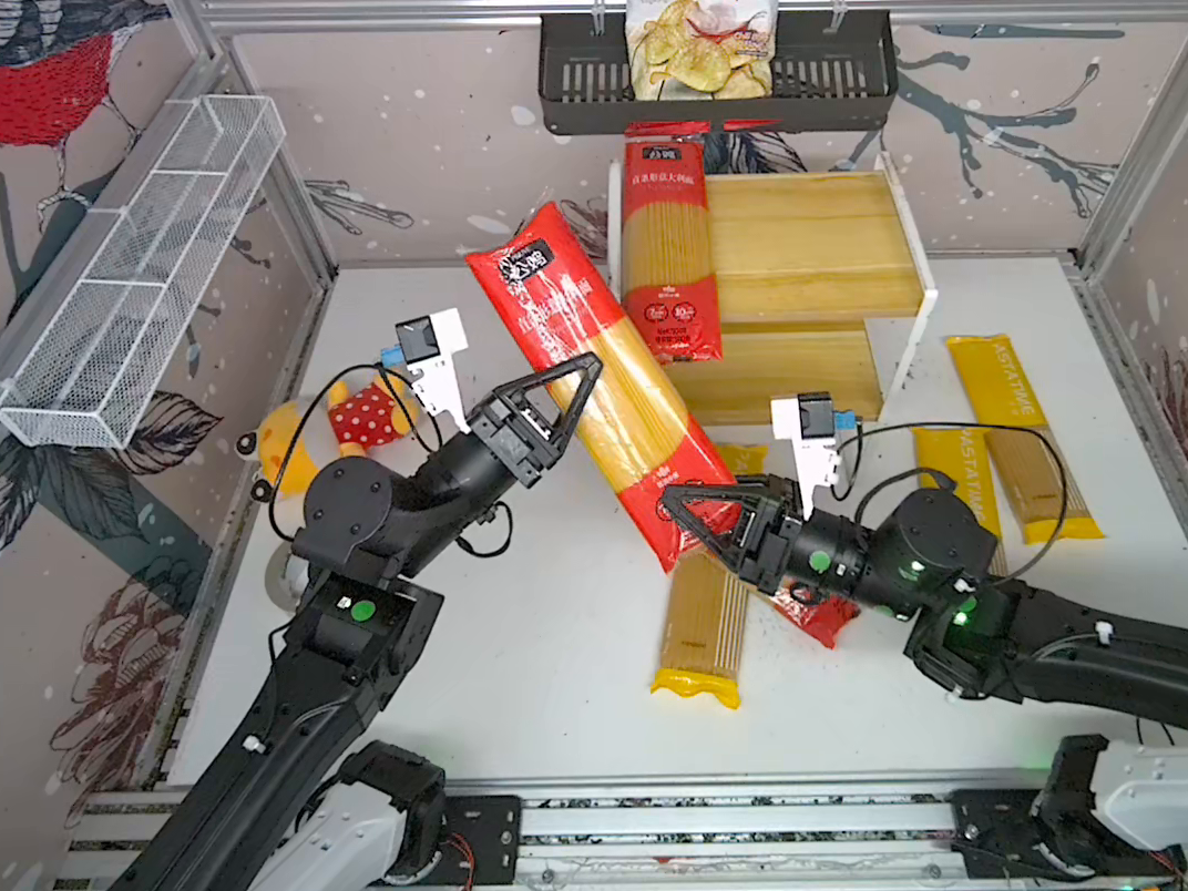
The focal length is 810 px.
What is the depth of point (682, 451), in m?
0.617
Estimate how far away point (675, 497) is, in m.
0.623
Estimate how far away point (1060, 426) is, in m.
1.050
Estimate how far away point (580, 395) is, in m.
0.596
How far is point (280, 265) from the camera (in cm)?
117.8
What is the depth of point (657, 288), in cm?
71.3
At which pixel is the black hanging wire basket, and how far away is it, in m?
(836, 72), 0.959 m
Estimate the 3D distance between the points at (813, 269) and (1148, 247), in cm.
74.3
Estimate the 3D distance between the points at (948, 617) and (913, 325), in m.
0.281
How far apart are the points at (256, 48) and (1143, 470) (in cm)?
123.0
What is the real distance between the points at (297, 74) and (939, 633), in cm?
97.4
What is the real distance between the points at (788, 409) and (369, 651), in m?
0.330
